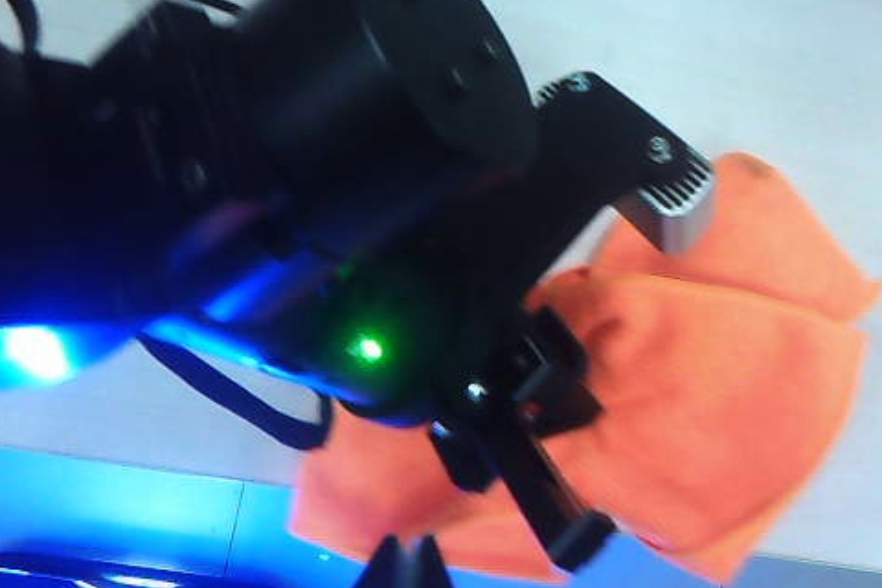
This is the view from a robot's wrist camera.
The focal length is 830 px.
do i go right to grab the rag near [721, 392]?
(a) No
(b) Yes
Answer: b
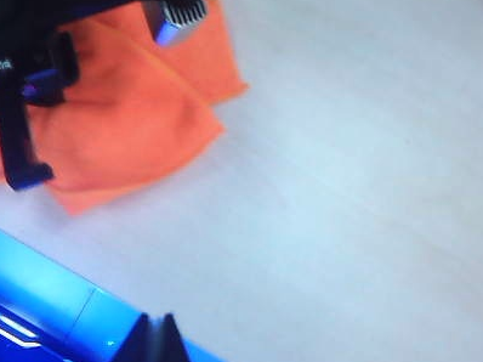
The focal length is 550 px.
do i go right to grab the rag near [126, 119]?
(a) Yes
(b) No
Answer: b
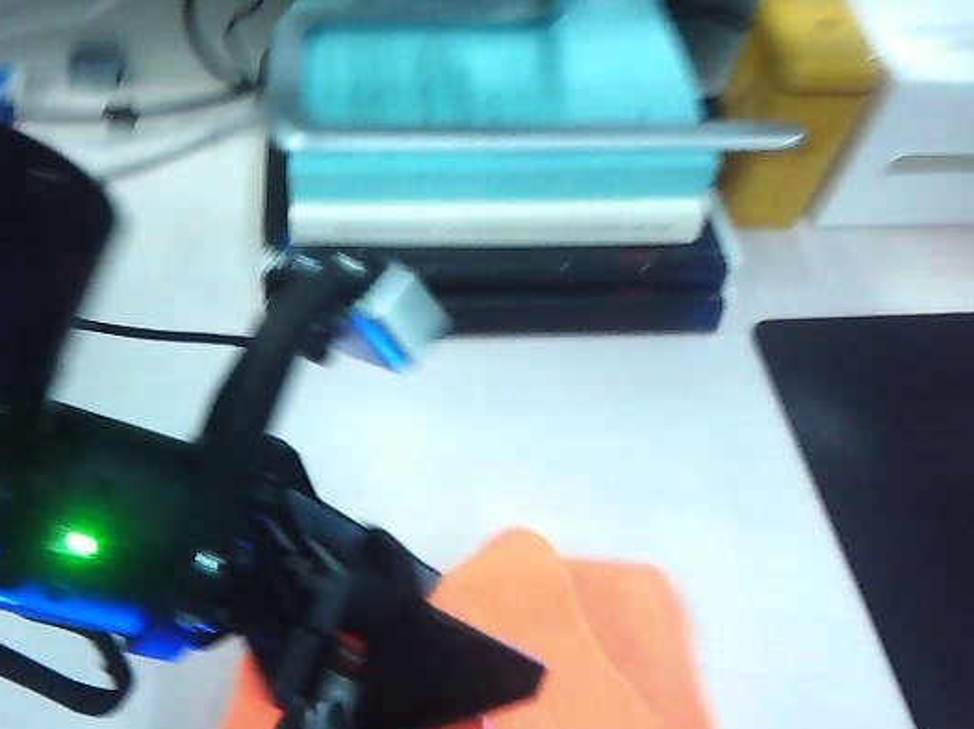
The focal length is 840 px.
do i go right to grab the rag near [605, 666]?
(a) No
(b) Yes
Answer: b
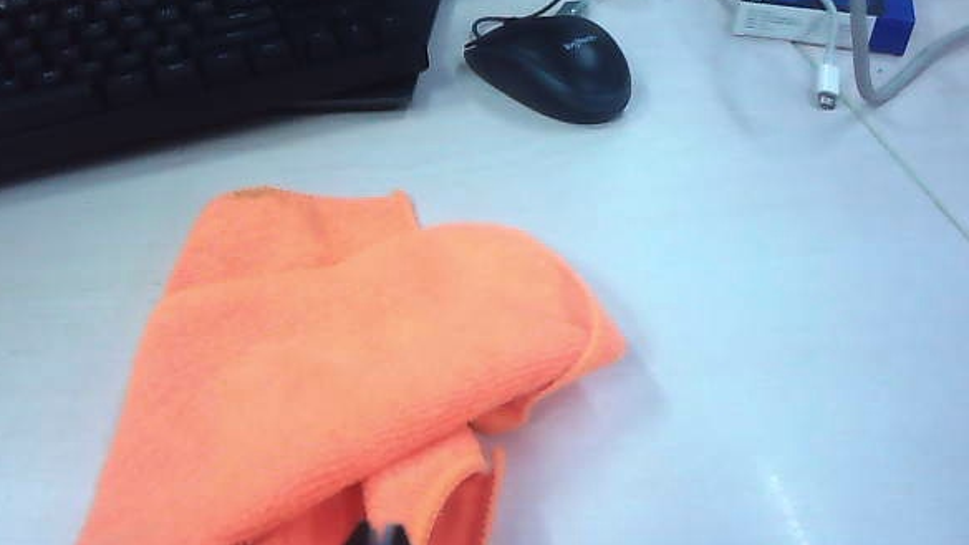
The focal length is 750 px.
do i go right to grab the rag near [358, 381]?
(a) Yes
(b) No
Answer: b
